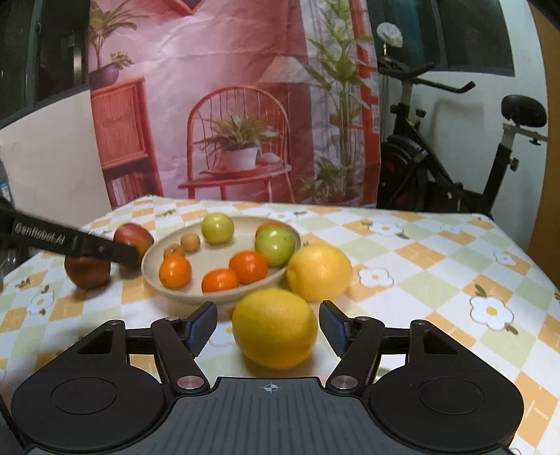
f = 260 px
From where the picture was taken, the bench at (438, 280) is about 25.0 cm away.
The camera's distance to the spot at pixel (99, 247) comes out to 16.6 cm.
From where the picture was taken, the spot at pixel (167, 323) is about 9.2 cm away.
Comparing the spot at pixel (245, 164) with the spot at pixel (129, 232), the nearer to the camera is the spot at pixel (129, 232).
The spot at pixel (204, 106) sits 84.2 cm from the camera.
